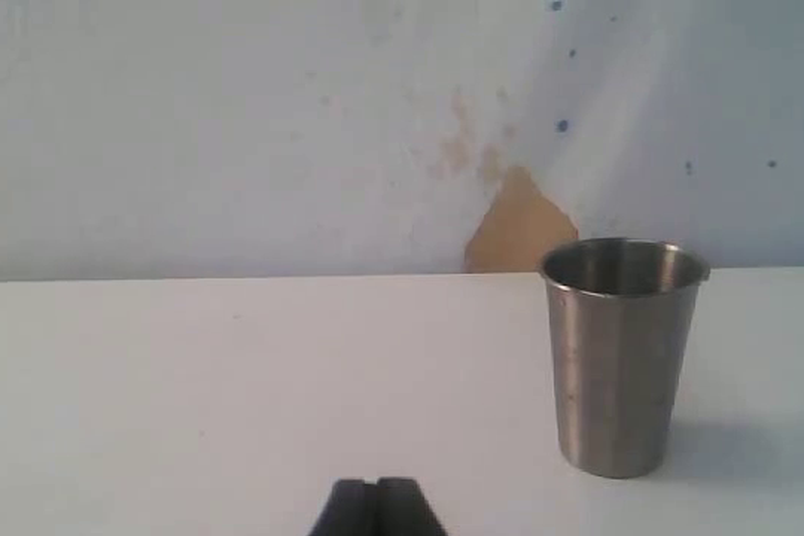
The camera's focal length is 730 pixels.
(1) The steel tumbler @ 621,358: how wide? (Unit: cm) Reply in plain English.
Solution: The breadth of the steel tumbler @ 621,358 is about 7.1 cm.
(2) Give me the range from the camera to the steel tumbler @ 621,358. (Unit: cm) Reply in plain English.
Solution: Measured from the camera, the steel tumbler @ 621,358 is 38.9 cm away.
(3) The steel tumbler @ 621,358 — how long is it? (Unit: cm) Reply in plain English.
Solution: A ruler laid along the steel tumbler @ 621,358 would read about 14.0 cm.
